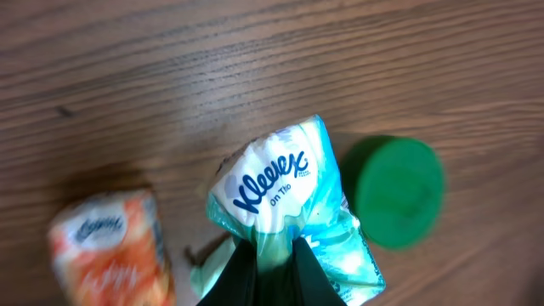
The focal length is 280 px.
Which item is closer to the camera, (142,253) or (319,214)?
(319,214)

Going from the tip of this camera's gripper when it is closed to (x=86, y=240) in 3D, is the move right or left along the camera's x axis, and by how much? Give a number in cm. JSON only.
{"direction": "left", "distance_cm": 10.3}

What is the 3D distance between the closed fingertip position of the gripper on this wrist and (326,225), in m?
0.021

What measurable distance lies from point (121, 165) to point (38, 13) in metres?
0.098

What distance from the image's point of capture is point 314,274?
0.067m

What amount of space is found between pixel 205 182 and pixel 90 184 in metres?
0.072

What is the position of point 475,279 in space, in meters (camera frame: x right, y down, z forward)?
(0.236, 0.147, 0.319)

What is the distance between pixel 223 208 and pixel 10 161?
159mm

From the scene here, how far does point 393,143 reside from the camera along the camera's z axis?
0.149 meters

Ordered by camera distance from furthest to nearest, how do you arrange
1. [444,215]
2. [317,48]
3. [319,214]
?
[444,215]
[317,48]
[319,214]

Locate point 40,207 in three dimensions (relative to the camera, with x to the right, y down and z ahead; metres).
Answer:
(-0.142, 0.033, 0.166)

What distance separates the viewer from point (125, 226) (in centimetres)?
15.8

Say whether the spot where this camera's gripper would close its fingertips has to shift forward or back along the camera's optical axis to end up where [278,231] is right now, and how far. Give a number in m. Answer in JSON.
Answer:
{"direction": "back", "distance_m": 0.018}

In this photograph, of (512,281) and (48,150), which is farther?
(512,281)

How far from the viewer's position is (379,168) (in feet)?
0.482

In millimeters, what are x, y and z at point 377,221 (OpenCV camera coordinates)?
(57, 37, 151)

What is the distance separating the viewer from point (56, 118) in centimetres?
16.5

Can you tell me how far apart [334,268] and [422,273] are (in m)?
0.248

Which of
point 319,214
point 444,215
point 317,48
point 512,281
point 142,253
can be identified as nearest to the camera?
point 319,214

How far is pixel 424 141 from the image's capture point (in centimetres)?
27.0

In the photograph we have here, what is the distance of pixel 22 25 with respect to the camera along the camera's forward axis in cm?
15.5

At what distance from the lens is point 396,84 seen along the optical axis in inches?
9.87

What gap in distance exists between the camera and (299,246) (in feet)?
0.274

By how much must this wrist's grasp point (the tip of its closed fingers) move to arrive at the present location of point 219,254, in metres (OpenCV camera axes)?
(-0.038, 0.039, 0.104)

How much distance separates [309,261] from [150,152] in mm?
147

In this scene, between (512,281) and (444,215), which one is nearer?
(444,215)

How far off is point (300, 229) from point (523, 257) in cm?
42.0
